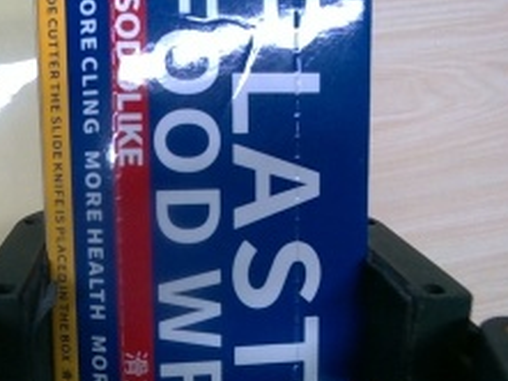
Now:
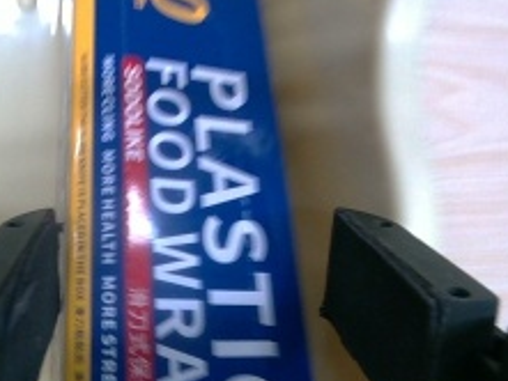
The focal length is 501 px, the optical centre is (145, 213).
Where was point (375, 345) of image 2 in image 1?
on the gripper
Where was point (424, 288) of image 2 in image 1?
on the gripper
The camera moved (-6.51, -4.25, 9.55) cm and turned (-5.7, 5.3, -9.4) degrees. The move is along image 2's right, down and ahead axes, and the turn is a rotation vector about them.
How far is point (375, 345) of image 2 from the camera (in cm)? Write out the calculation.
Same point in image 1: it moves with the camera, so can't triangulate
Estimated depth ≈ 8.3 cm
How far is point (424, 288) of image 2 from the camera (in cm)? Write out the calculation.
Same point in image 1: it moves with the camera, so can't triangulate
Estimated depth ≈ 7.3 cm
